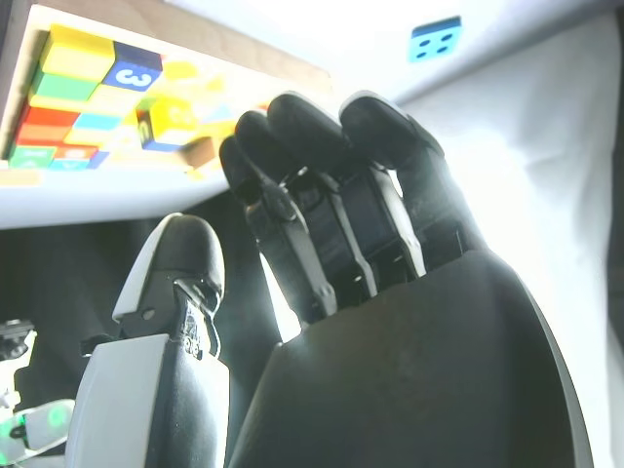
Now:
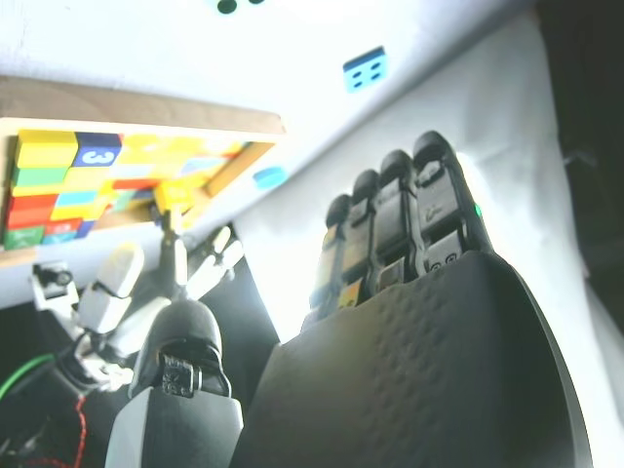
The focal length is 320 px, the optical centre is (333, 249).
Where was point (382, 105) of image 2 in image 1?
[434, 85]
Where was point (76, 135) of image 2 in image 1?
[115, 45]
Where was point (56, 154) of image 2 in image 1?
[87, 64]
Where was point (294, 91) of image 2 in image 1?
[353, 48]
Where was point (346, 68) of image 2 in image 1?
[416, 34]
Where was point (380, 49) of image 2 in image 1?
[457, 19]
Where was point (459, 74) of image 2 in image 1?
[525, 67]
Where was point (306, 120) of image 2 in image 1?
[354, 85]
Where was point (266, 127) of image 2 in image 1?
[315, 83]
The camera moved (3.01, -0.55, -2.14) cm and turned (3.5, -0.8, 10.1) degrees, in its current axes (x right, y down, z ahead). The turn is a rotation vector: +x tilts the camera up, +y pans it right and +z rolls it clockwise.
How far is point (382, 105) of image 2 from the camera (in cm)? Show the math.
Same point in image 1: (434, 85)
Lens distortion: small
Without the rotation = (434, 85) rotated by (-3.5, 0.8, -10.1) degrees = (408, 93)
Disparity in x = 408 - 382 = 26 px
Pixels from centre = 408 - 333 = 75 px
Depth = (focal length × move right - pixels from centre × move ahead) / disparity = (320 × 3.01 - 75 × (-2.14)) / 26 = (963.2 - (-160.5)) / 26 = 1123.7 / 26 = 43.2 cm
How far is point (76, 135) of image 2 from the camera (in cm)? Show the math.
Same point in image 1: (115, 45)
Lens distortion: small
Without the rotation = (115, 45) rotated by (-3.5, 0.8, -10.1) degrees = (99, 112)
Disparity in x = 99 - 76 = 23 px
Pixels from centre = 99 - 333 = -234 px
Depth = (focal length × move right - pixels from centre × move ahead) / disparity = (320 × 3.01 - (-234) × (-2.14)) / 23 = (963.2 - 500.76) / 23 = 462.44 / 23 = 20.1 cm
